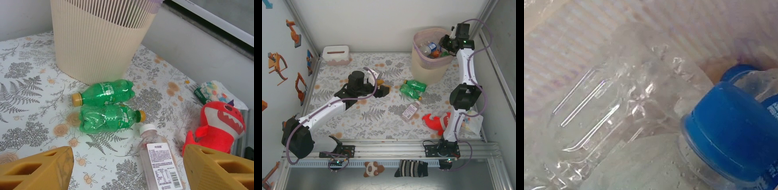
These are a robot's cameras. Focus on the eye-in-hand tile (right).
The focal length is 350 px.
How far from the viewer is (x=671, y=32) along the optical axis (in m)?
0.188

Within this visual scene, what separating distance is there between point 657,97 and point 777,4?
6.7 centimetres

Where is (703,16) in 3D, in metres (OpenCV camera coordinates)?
(0.027, -0.040, 0.174)

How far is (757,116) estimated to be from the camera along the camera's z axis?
0.359ft

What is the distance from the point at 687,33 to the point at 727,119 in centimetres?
9.2

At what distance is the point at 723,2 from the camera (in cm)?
15.9

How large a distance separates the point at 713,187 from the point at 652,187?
0.072ft

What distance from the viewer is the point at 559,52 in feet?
0.602

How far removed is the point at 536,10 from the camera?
0.162 metres

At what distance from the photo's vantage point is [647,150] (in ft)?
0.444

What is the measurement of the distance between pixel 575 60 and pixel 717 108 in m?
0.102

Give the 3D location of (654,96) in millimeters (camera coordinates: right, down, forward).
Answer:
(2, 1, 162)

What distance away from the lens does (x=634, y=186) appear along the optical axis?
0.418 ft

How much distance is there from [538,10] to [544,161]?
0.078 meters

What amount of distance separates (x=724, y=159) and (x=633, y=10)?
0.095 metres

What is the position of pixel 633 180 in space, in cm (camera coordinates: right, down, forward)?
(-0.6, 3.2, 12.9)

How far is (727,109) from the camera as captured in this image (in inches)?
4.21

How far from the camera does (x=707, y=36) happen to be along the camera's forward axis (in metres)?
0.189
